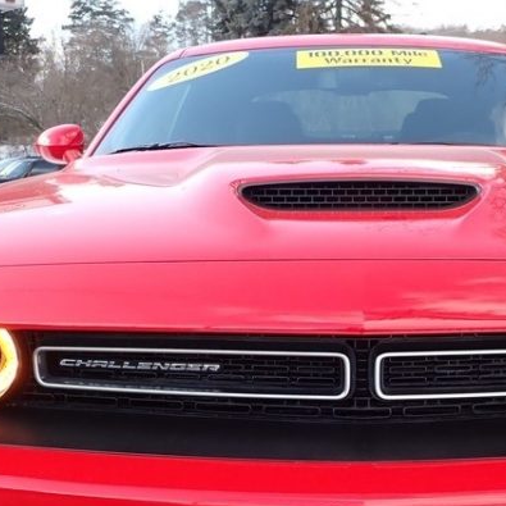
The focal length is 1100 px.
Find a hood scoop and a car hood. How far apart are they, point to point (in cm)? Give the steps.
Hood scoop: at (360, 195), depth ≈ 198.0 cm
Car hood: at (477, 229), depth ≈ 182.1 cm
Offset across the image ≈ 20.9 cm
Depth offset = 198.0 - 182.1 = 15.9 cm
Total distance = sqrt(offset across the image^2 + depth offset^2) = sqrt(20.9^2 + 15.9^2) = 26.3 cm
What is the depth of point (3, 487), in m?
1.652
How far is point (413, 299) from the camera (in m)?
1.650
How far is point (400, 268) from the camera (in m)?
1.691
